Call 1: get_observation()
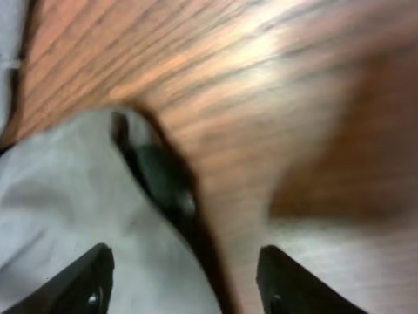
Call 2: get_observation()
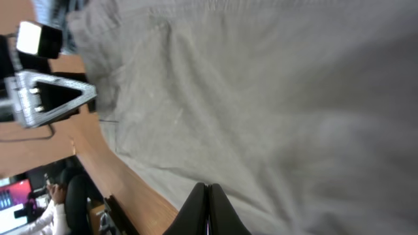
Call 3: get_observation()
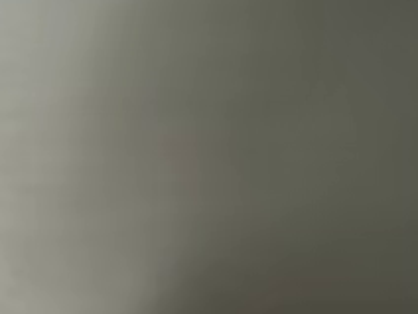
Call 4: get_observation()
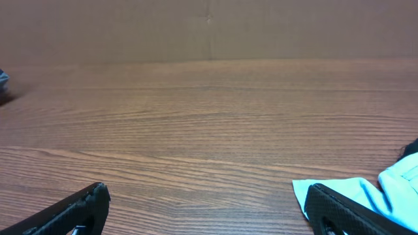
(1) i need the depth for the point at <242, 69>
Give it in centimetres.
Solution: Looks like 54.9 cm.
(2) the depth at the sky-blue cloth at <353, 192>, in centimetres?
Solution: It's 25.0 cm away.
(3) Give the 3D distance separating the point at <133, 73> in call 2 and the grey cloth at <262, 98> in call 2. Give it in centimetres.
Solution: I'd say 20.6 cm.
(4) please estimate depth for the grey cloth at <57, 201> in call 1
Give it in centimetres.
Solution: 14.2 cm or so.
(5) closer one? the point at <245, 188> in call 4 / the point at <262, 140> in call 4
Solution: Closer: the point at <245, 188> in call 4
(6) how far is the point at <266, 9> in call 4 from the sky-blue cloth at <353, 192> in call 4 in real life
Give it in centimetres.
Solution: About 43.9 cm, straight-line.
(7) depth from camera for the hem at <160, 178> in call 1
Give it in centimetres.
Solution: It's about 11.9 cm away.
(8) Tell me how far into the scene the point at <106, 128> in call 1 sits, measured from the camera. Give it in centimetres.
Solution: I'd say 11.9 cm.
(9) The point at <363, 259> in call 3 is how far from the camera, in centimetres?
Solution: Its depth is about 7.7 cm.
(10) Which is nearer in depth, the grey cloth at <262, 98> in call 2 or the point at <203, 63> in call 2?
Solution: The grey cloth at <262, 98> in call 2 is closer to the camera.
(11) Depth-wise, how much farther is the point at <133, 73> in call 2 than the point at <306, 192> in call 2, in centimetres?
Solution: My estimate is 15.2 cm.
